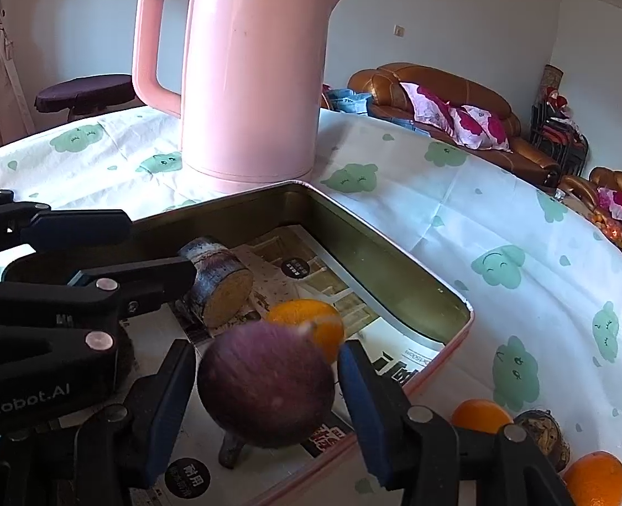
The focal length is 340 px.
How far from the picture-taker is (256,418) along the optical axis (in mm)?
93

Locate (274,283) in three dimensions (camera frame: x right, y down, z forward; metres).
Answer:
(-0.023, 0.019, 0.212)

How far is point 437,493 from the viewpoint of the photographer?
0.05 meters

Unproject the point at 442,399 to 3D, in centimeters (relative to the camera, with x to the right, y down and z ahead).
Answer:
(7.5, 8.0, 16.7)

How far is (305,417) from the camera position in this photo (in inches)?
3.80

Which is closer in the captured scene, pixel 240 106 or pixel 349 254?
pixel 349 254

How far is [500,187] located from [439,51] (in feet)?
9.92

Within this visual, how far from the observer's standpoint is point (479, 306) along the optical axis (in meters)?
0.24

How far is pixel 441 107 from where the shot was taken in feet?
7.16

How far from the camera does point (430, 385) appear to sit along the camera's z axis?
17.4 cm

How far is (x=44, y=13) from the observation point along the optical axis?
1.24 m

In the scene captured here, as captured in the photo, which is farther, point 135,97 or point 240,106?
point 135,97

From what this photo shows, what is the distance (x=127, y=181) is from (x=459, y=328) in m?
0.30

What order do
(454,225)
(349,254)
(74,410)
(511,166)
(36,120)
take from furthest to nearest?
1. (511,166)
2. (36,120)
3. (454,225)
4. (349,254)
5. (74,410)

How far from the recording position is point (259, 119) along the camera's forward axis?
10.59 inches

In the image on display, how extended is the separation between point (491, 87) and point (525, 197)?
3621 mm

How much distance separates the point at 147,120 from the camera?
14.49 inches

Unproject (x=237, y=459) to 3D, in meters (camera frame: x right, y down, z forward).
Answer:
(-0.028, 0.087, 0.121)

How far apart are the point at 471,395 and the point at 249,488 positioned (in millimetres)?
133

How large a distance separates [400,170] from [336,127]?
9.7cm

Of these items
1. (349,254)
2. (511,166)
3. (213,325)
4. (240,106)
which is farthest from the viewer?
(511,166)

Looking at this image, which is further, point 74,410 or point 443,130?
point 443,130

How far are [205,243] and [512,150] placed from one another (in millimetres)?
3369
